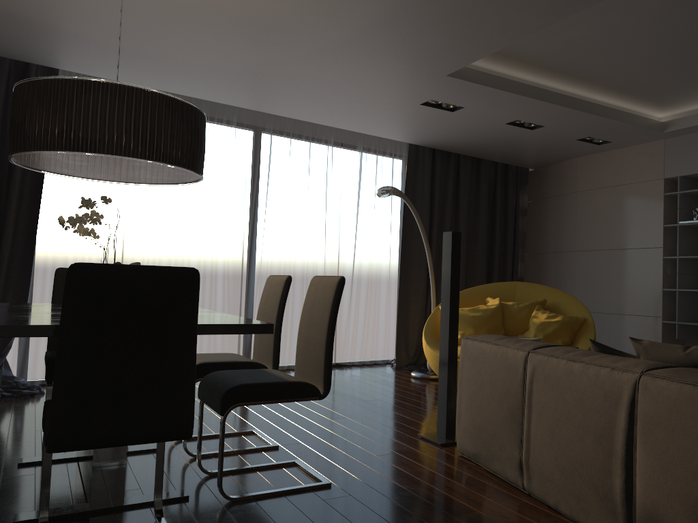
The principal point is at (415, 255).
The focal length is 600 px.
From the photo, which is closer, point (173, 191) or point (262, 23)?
point (262, 23)

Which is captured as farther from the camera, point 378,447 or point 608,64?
point 608,64

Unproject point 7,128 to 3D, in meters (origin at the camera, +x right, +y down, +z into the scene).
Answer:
(-3.18, -1.00, 4.69)

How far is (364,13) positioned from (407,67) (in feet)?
2.87

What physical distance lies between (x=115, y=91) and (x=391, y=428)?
2.53m

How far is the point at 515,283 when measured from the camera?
591cm

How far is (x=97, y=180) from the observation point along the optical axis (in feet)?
10.2

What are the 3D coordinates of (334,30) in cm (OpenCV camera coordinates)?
(-50, -140, 374)

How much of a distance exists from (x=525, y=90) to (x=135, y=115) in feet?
10.7

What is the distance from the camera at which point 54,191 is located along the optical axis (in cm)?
498

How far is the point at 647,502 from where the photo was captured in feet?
6.50

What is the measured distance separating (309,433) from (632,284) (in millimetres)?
4005

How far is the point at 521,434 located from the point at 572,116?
3.53 meters

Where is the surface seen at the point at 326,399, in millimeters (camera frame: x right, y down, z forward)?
(-703, 1147, 4775)

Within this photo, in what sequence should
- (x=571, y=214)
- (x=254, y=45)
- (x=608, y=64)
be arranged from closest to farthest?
1. (x=254, y=45)
2. (x=608, y=64)
3. (x=571, y=214)

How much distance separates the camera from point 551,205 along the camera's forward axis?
7473mm

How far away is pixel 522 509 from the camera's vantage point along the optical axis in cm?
254

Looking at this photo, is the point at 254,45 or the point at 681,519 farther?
the point at 254,45

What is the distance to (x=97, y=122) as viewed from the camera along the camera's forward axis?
2415 mm

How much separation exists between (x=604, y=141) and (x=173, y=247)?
4.47 metres

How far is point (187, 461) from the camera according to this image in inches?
120

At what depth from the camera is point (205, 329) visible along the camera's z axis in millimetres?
2233

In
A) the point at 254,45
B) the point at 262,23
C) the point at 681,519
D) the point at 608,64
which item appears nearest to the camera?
the point at 681,519
